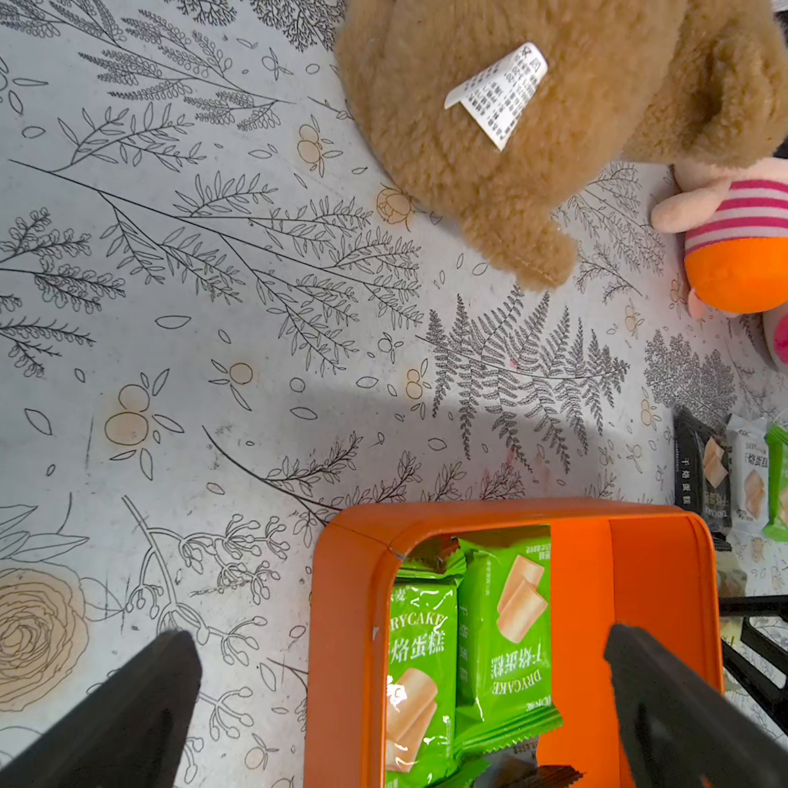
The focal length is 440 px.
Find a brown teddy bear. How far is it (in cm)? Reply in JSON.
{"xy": [637, 88], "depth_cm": 15.3}
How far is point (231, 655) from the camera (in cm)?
16.2
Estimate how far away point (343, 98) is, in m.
0.21
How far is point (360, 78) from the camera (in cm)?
19.3
